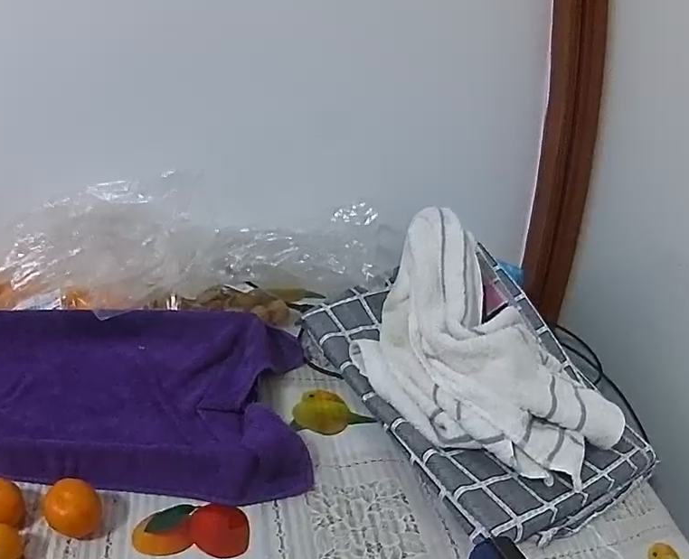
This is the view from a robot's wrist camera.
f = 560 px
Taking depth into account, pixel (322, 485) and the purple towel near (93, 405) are 9in apart.
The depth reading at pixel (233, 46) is 23in.
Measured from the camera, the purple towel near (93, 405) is 18in away.
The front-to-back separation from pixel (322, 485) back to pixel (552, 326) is 14in.
